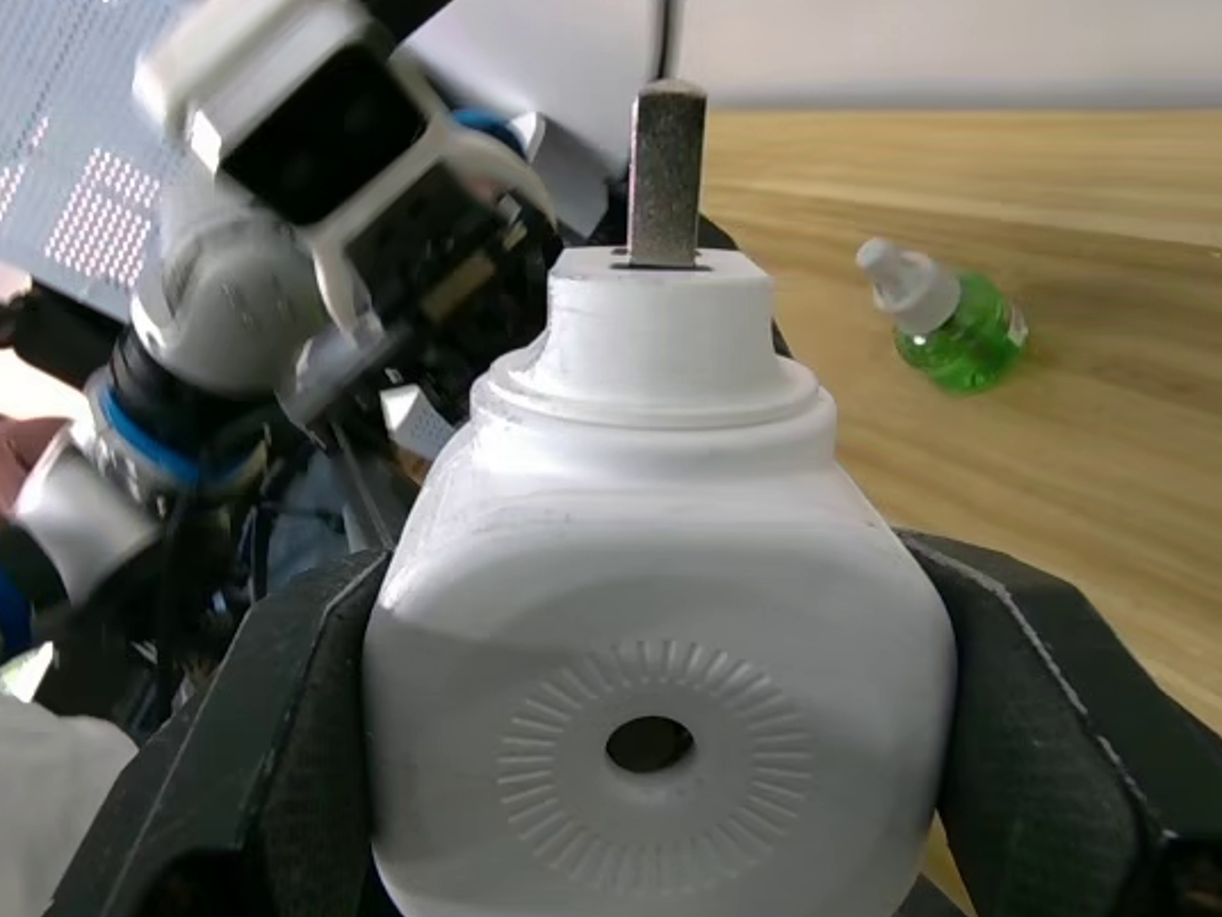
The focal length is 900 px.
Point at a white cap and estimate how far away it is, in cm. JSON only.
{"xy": [915, 288], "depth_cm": 34.0}
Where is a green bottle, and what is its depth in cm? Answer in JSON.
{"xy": [960, 329], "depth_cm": 35.2}
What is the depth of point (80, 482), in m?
0.33
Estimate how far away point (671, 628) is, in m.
0.08
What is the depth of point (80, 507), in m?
0.33
